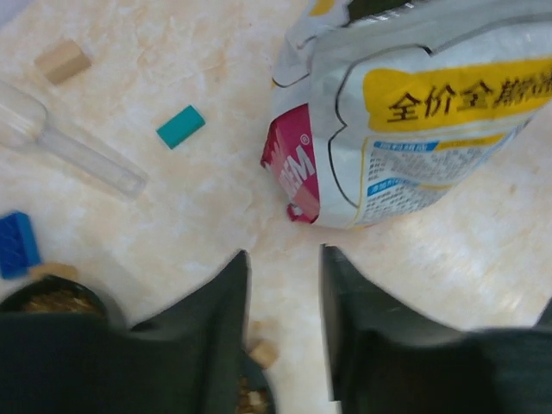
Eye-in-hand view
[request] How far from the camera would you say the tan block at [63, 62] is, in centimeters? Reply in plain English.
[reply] From the viewpoint of this photo, the tan block at [63, 62] is 42.7 cm away.
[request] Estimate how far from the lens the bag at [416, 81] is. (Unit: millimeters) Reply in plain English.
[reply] The camera sees the bag at [416, 81] at a depth of 163 mm.
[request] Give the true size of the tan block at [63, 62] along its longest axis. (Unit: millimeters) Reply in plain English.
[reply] The physical length of the tan block at [63, 62] comes to roughly 51 mm.
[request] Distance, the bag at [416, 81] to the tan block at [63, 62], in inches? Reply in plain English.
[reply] From the bag at [416, 81] to the tan block at [63, 62] it is 16.8 in.
